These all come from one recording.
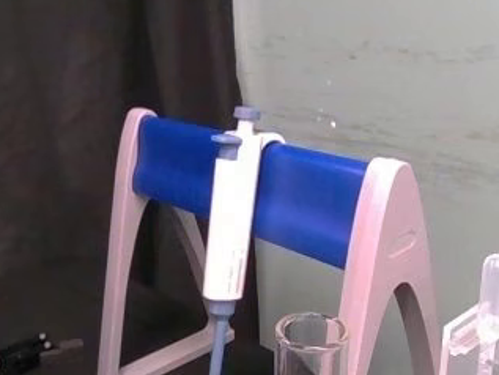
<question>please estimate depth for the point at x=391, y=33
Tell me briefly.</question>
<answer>I'd say 80.6 centimeters.</answer>
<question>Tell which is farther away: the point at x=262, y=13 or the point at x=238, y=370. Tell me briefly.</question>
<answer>The point at x=262, y=13.</answer>
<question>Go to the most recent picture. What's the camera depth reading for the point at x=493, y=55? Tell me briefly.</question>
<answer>The camera is 71.7 centimeters from the point at x=493, y=55.</answer>
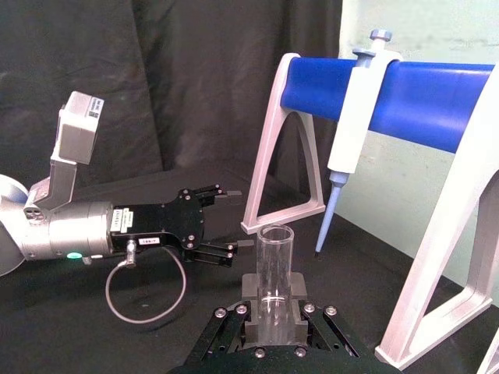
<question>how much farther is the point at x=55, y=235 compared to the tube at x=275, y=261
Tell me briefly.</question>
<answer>It's 15.1 centimeters farther away.</answer>
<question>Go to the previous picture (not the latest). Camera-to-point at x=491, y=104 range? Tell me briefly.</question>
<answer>Depth: 73.1 centimeters.</answer>
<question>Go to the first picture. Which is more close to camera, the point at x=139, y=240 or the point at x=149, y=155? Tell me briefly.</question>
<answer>It's the point at x=149, y=155.</answer>
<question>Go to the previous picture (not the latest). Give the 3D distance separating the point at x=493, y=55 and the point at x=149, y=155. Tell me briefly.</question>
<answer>Around 41.9 centimeters, point to point.</answer>
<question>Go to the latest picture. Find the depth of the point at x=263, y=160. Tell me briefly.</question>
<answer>Roughly 47.9 centimeters.</answer>
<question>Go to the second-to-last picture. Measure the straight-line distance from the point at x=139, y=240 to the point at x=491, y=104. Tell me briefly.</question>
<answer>Estimated: 56.0 centimeters.</answer>
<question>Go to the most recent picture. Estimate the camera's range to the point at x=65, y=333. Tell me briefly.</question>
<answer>Estimated at 34.1 centimeters.</answer>
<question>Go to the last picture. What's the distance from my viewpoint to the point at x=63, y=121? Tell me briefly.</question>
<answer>About 21.7 centimeters.</answer>
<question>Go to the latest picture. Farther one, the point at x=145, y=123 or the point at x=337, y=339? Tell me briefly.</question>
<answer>It would be the point at x=145, y=123.</answer>
